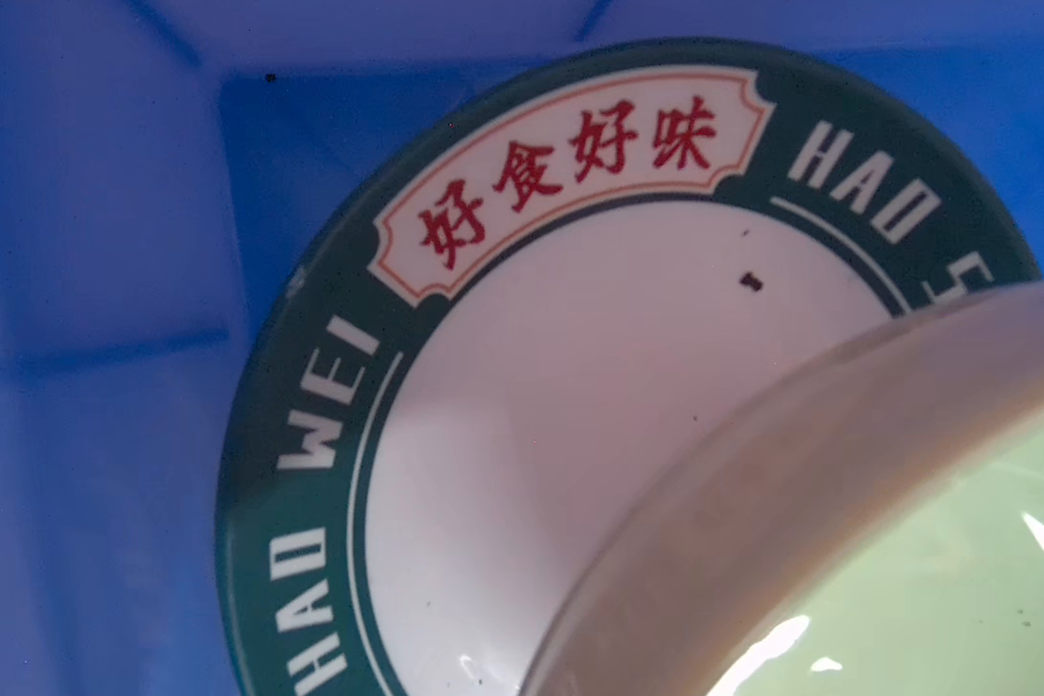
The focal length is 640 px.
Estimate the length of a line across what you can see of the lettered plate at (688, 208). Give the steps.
Actual span: about 17.3 cm
Opposite edges: (238, 671), (858, 80)
Apparent span = sqrt((858 - 238)^2 + (671 - 80)^2) = 857 px
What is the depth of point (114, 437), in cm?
10.1
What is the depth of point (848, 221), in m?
0.15
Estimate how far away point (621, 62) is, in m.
0.12
